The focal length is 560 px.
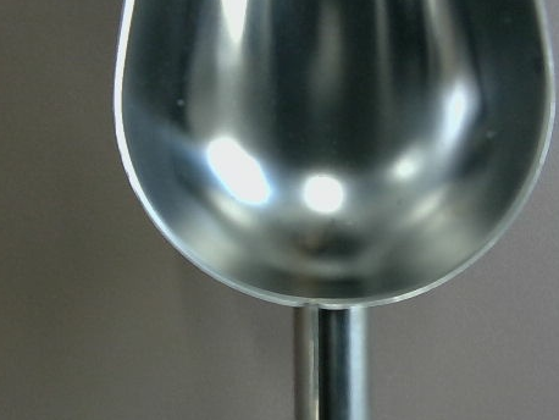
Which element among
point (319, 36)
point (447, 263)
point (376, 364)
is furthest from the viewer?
point (376, 364)

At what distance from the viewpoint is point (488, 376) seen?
9.05 inches

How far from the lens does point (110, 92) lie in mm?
208

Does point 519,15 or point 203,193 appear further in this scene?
point 519,15

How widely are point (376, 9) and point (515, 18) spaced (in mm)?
43

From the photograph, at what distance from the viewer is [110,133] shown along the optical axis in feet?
0.688

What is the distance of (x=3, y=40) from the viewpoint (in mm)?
204

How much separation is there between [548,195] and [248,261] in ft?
0.471

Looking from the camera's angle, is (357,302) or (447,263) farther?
(447,263)

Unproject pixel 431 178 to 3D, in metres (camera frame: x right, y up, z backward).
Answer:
(0.039, 0.008, -0.147)

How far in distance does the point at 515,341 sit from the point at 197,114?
16.2 centimetres

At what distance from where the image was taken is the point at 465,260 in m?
0.145

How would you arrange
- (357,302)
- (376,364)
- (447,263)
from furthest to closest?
(376,364) → (447,263) → (357,302)

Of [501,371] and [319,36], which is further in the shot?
[501,371]

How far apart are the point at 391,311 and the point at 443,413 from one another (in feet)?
0.160

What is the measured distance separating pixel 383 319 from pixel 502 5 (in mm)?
122

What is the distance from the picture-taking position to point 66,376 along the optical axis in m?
0.220

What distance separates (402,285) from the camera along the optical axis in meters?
0.138

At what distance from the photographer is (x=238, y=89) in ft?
0.517

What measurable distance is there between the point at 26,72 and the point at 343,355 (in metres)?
0.163

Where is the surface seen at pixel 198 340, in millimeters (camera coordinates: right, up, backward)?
(-32, -51, -221)

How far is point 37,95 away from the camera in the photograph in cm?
20.7

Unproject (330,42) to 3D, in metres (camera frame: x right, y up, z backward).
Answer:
(0.015, 0.049, -0.165)
